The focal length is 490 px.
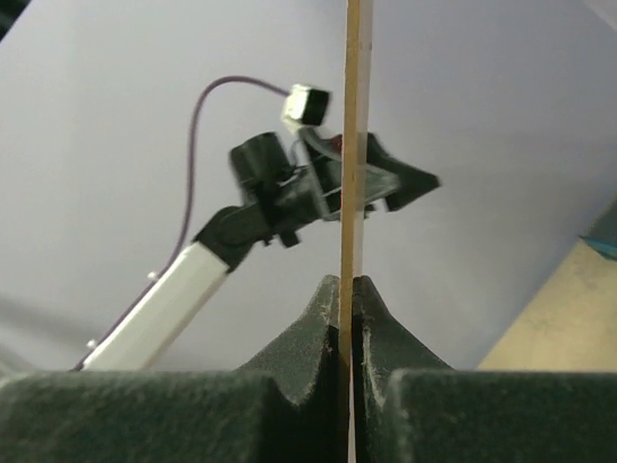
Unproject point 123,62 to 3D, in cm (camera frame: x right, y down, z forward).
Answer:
(-29.0, -26.5, 80.0)

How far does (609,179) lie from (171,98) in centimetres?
71.7

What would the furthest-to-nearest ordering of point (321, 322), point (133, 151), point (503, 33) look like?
point (133, 151)
point (503, 33)
point (321, 322)

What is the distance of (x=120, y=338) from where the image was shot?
0.538 metres

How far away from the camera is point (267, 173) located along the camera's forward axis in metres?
0.582

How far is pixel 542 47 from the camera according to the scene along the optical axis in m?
0.746

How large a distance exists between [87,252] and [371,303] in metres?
0.816

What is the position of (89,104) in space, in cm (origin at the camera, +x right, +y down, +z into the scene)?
(-34.6, -20.1, 81.2)

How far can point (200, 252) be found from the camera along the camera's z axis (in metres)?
0.561

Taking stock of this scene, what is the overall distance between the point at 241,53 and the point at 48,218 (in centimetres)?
41.2

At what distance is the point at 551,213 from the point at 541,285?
12.0 centimetres

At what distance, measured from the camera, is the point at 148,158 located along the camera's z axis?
32.07 inches

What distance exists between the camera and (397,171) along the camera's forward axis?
0.542 metres

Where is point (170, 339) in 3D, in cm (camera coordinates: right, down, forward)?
(-15.0, 11.9, 55.5)

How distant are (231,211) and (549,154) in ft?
1.718

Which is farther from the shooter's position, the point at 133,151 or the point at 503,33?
the point at 133,151

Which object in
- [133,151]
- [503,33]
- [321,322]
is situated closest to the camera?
[321,322]

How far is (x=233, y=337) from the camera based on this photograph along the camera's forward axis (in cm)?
84.1

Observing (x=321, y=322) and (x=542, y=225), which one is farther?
(x=542, y=225)

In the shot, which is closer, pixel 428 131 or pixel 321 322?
pixel 321 322

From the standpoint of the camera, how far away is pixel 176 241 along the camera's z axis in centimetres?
82.6

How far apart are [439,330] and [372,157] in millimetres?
383

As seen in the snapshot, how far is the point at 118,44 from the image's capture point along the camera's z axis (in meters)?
0.798
